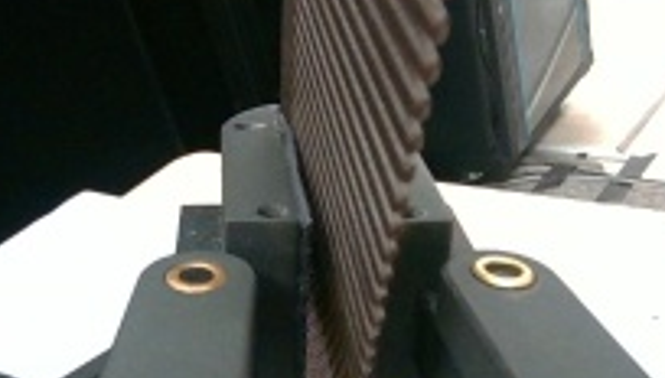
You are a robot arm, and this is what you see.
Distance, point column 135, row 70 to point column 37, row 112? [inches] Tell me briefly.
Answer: Measured in 3D, the distance from point column 135, row 70 to point column 37, row 112 is 8.0 in.
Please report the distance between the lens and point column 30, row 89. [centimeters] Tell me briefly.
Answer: Seen from the camera, point column 30, row 89 lies at a depth of 114.8 cm.
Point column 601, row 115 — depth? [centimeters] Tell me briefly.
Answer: The z-distance from the camera to point column 601, row 115 is 196.9 cm.
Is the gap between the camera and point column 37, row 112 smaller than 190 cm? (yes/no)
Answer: Yes
